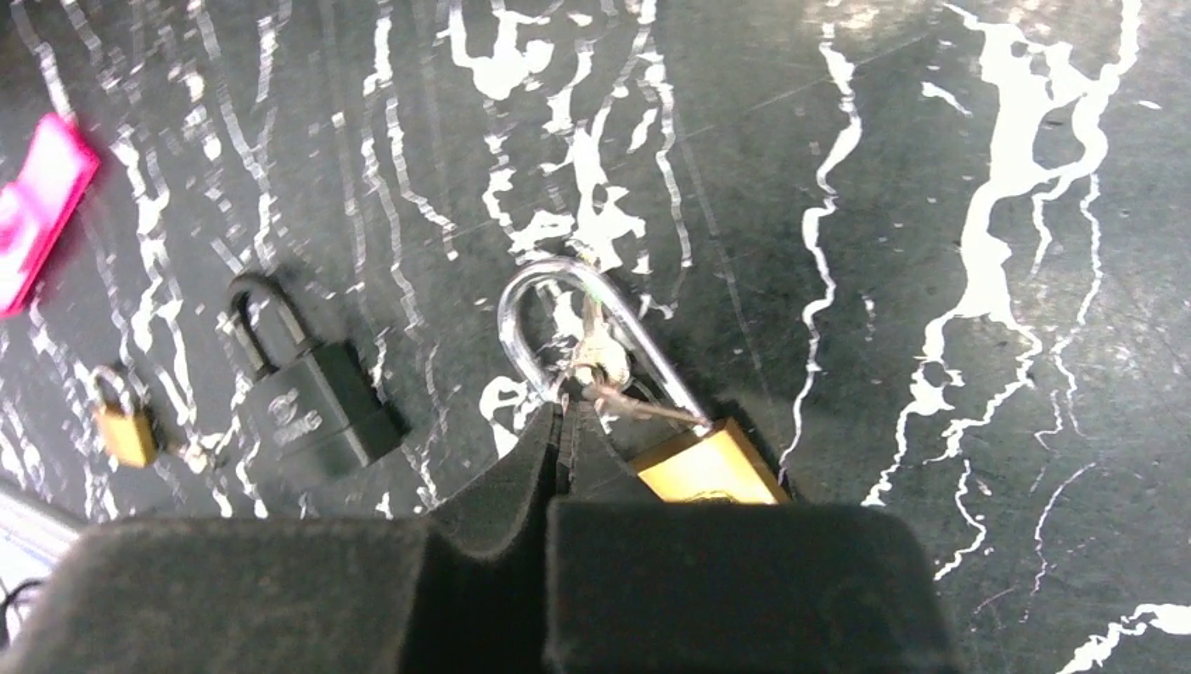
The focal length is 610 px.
**I need to know which is nearer the camera, the black KAIJING padlock at 329,428 or the silver shackle at 563,270.**
The silver shackle.

**Please tell me how long the black KAIJING padlock at 329,428 is.**
8.9 cm.

**distance camera the brass padlock at 121,421**
33.2 cm.

